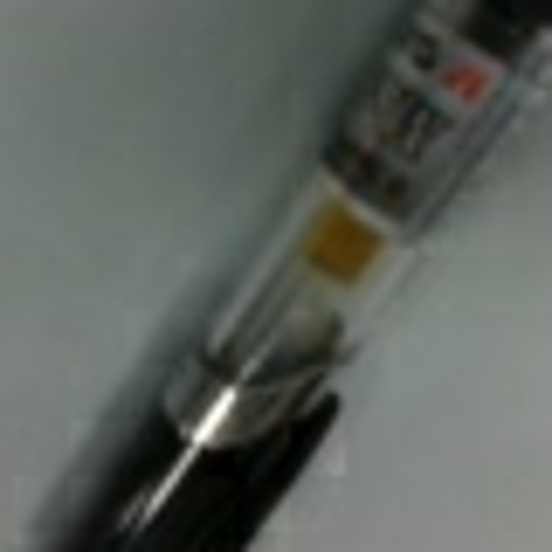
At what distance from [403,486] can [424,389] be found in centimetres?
1.1

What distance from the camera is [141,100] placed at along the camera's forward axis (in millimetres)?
89

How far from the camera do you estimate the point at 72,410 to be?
0.100 metres

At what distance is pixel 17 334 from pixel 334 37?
0.130ft

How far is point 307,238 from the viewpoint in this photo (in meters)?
0.085

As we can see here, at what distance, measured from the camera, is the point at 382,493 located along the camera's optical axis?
104 millimetres

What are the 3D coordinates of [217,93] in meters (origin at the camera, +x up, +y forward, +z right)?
(0.016, 0.089, -0.005)

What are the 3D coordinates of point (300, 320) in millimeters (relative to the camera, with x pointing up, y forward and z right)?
(-4, 87, 2)

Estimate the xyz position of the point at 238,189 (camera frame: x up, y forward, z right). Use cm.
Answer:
(0.8, 9.2, -0.3)

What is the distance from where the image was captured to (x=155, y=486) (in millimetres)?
94

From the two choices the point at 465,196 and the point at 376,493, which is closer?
the point at 465,196

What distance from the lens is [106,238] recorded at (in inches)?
3.68

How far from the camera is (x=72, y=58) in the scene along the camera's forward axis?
87mm

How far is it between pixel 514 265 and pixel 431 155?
0.069 feet

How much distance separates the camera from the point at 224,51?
87mm

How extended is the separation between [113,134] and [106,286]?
0.014 metres

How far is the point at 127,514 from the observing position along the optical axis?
9.6 cm
